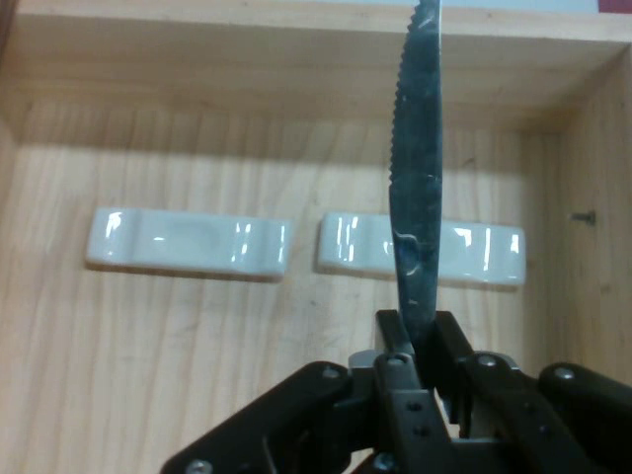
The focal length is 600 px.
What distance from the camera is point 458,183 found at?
360mm

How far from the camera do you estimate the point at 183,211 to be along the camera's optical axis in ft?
1.145

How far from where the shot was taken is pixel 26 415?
326 mm

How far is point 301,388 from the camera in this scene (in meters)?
0.127

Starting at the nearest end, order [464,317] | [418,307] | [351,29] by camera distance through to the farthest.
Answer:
[418,307] < [351,29] < [464,317]

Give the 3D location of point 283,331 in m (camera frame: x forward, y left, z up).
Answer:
(0.335, 0.018, -0.053)

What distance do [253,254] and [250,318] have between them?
0.036 m

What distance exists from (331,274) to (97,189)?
0.499ft

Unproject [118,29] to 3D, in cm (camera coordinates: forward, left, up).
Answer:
(31.2, 10.2, 10.7)

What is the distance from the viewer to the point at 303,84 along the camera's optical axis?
342 mm

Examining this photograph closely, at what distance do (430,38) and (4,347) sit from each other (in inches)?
11.53

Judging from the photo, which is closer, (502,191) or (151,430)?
(151,430)

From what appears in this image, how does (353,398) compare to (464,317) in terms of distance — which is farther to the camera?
(464,317)

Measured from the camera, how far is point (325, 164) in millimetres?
367

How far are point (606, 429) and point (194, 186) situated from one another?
0.285 meters

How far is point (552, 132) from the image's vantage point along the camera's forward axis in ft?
1.196

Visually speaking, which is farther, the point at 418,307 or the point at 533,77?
the point at 533,77

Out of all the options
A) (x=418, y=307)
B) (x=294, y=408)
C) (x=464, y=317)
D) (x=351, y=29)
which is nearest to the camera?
(x=294, y=408)

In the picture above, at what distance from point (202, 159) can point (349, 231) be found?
103 mm

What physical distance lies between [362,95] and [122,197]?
6.16 inches

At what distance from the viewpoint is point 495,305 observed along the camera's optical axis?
336mm

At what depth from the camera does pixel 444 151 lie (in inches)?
14.45

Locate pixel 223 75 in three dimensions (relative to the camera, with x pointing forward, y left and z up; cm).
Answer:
(34.0, 5.3, 9.1)
